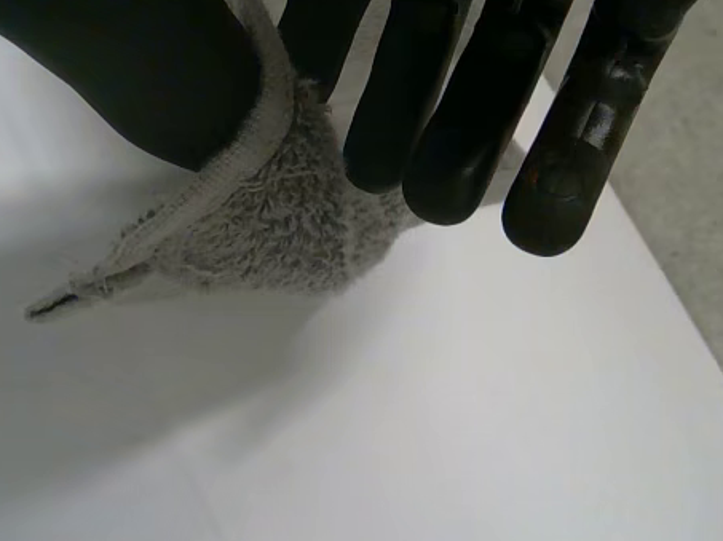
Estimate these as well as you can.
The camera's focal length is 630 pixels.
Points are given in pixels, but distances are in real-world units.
line length the spot at 655,177 to the spot at 631,251: 0.079 meters
viewer distance to the spot at 640,205: 0.610 meters
the spot at 672,383 distance from lens: 0.518 meters
the spot at 640,187 range from camera: 0.605 meters
lens-to-spot at 632,324 distance: 0.514 meters
the spot at 631,251 camera range: 0.579 meters
true distance the spot at 640,187 to the spot at 642,136: 0.049 meters
the spot at 642,136 depth (from camera): 0.592 meters
